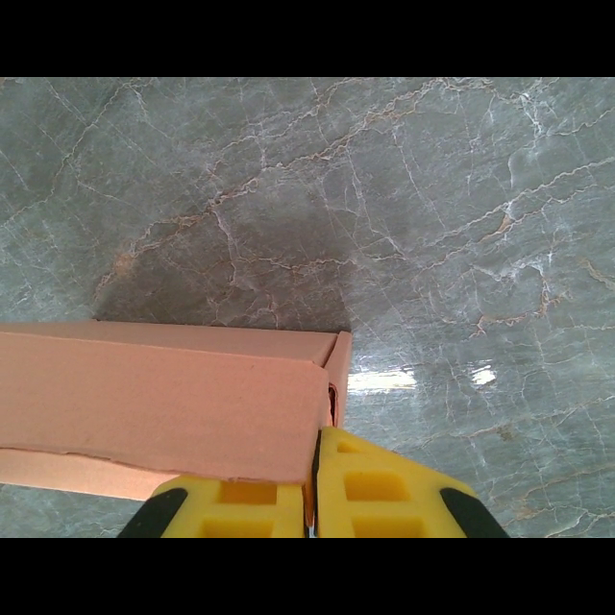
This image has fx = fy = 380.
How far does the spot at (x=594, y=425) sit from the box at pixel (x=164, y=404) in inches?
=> 9.1 inches
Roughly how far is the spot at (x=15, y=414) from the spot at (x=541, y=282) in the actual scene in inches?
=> 8.2 inches
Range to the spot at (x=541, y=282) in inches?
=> 7.2 inches
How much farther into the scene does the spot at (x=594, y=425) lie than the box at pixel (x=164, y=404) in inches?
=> 4.9 inches
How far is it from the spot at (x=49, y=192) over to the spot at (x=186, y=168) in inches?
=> 3.1 inches
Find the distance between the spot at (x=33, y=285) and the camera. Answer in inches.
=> 8.5 inches
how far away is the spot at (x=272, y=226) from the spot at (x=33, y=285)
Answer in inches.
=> 5.8 inches
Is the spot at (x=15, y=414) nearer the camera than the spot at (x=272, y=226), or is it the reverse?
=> the spot at (x=15, y=414)
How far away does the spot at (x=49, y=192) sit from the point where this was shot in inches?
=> 7.6 inches
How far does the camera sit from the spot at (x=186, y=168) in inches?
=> 7.1 inches
